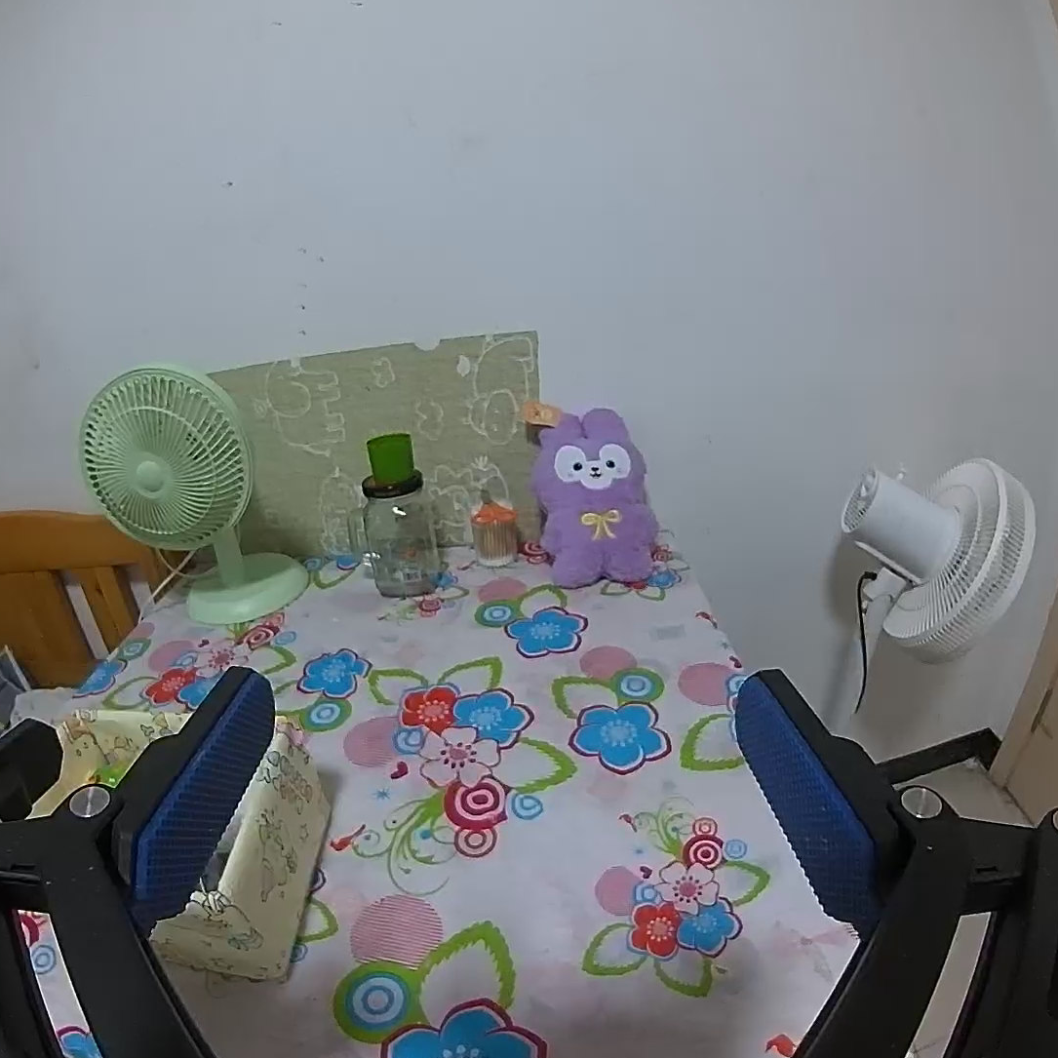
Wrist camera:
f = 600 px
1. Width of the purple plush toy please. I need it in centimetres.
12.2
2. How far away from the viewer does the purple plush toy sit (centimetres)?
68.5
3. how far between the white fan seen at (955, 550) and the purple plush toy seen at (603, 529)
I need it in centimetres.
47.9
